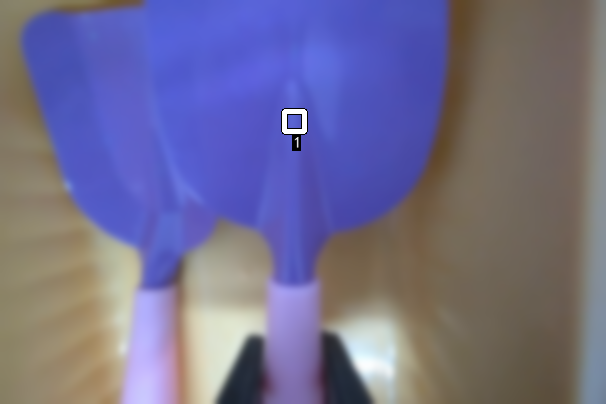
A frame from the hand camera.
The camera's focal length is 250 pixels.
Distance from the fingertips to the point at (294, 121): 78mm.
